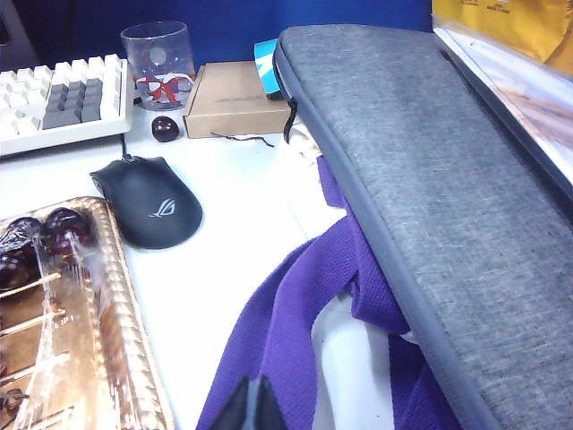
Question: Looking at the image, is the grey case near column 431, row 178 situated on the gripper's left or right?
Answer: right

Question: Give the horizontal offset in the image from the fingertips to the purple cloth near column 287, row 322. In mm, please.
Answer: 5 to the right

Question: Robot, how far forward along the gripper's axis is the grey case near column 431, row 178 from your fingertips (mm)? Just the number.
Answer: 136

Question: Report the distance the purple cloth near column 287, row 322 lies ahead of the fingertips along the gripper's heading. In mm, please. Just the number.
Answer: 82

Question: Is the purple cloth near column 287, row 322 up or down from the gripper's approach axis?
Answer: down

